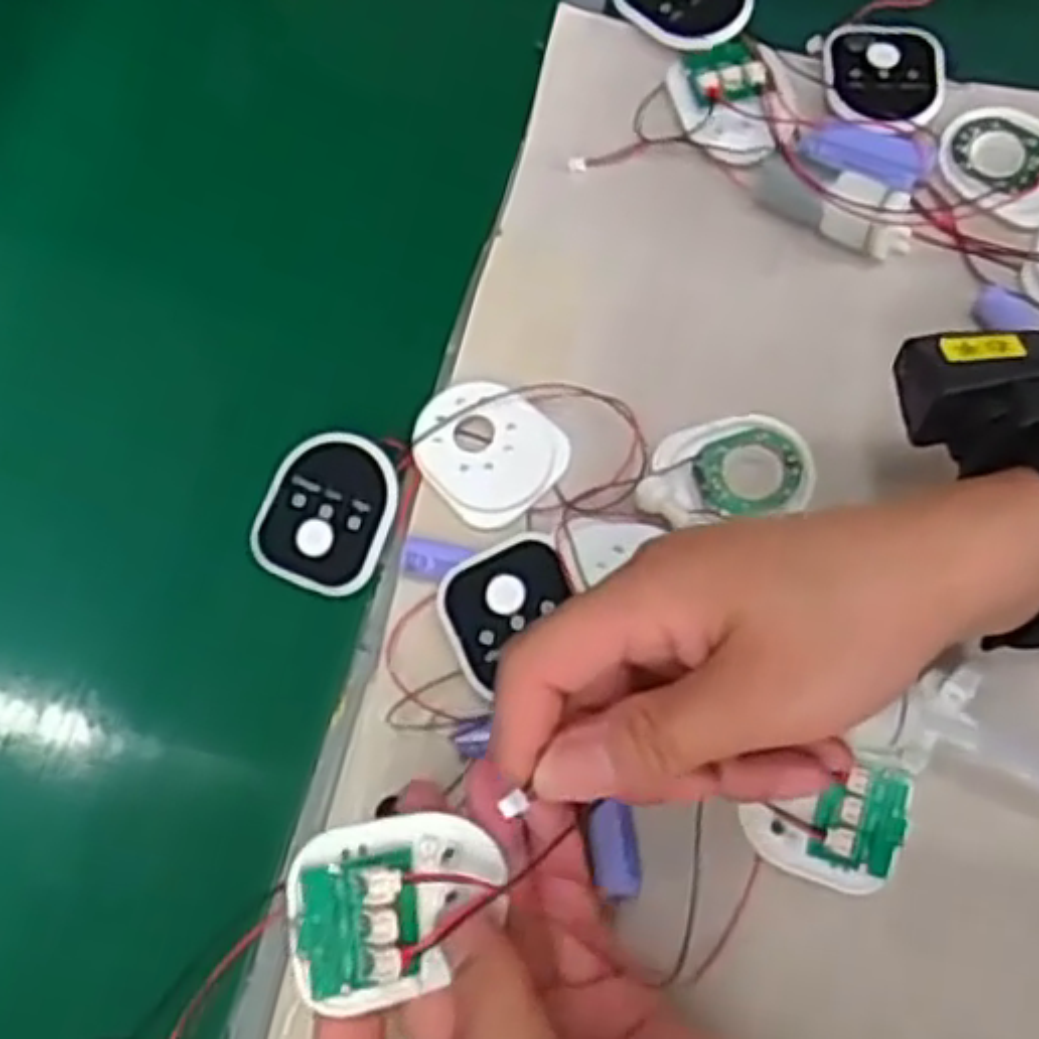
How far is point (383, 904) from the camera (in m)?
0.315
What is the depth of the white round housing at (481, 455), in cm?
45.4
